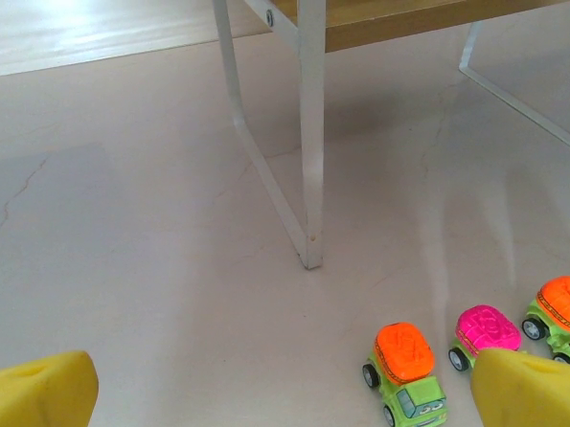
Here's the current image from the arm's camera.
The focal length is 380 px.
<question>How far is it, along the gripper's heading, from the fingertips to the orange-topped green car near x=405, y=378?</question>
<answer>Something like 2.6 inches.</answer>
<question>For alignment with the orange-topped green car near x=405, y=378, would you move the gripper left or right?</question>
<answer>I'd say right.</answer>
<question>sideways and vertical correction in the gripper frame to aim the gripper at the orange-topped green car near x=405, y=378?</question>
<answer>Go 2.4 inches to the right and 3.0 inches down.</answer>
